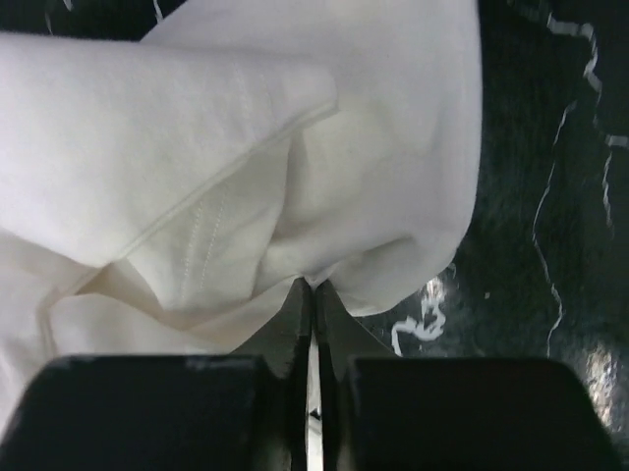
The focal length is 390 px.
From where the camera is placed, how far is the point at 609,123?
118mm

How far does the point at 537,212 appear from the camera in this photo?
0.131 metres

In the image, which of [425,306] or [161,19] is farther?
[425,306]

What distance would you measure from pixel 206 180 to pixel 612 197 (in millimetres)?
129

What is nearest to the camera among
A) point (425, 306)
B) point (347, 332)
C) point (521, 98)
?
point (347, 332)

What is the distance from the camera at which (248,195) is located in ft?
0.375

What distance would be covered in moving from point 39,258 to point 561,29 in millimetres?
175

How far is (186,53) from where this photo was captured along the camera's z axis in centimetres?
9.3

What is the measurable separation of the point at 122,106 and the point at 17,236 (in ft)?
0.208

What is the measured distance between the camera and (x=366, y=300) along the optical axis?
0.143 metres

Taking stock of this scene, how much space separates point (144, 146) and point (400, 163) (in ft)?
0.241

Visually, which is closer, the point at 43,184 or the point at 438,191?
the point at 43,184

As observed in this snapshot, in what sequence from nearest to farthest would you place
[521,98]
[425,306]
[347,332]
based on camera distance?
[347,332], [521,98], [425,306]

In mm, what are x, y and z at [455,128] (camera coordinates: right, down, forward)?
(42, -34, 117)

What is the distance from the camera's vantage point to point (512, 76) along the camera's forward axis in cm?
11.7

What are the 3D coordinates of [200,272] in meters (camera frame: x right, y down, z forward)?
(-0.038, 0.010, 0.123)

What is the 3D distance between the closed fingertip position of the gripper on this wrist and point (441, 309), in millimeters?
51

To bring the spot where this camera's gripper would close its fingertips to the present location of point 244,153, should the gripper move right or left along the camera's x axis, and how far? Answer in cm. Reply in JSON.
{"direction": "left", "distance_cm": 1.7}

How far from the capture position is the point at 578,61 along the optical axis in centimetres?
11.3

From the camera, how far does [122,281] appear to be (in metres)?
0.129

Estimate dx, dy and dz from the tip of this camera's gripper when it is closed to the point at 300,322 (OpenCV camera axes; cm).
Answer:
(-0.3, 0.2, -4.9)

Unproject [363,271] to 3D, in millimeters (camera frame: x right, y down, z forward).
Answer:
(16, 11, 137)

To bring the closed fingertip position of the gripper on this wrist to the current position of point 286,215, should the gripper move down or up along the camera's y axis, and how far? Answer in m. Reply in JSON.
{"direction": "up", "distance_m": 0.027}

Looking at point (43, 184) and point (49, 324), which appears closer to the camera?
point (43, 184)

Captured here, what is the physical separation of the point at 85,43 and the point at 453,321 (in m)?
0.148

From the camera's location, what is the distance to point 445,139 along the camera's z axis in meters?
0.119
